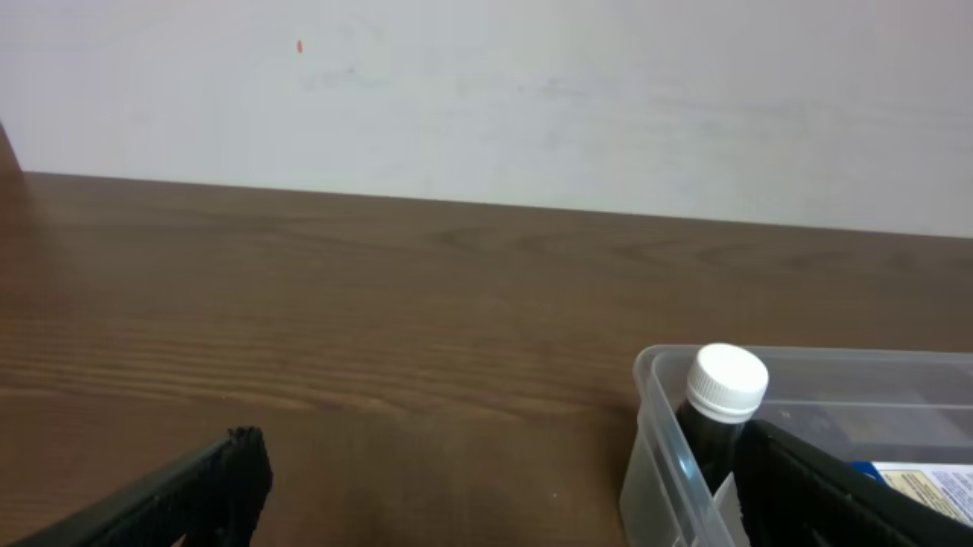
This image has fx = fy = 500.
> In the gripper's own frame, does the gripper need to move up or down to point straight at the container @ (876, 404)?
down
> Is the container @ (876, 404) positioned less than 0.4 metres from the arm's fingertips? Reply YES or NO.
YES
